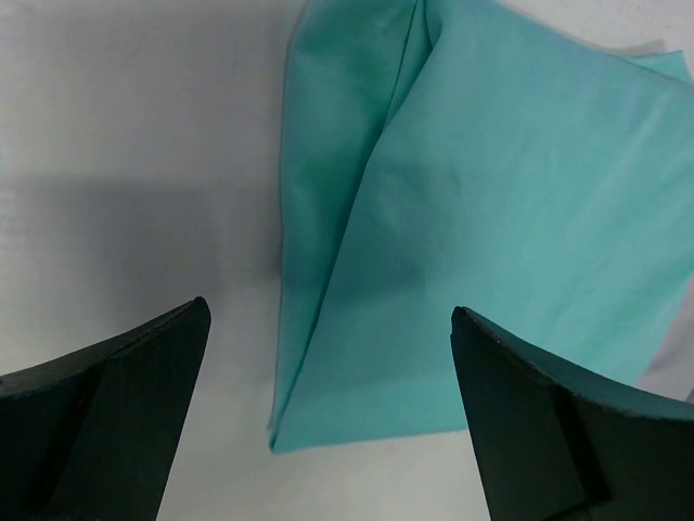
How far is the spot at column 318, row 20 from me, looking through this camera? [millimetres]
137 millimetres
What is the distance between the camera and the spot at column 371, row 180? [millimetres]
170 millimetres
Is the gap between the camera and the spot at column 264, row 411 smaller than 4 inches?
nope
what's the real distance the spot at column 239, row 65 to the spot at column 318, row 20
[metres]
0.030 metres
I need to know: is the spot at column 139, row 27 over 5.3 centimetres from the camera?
yep
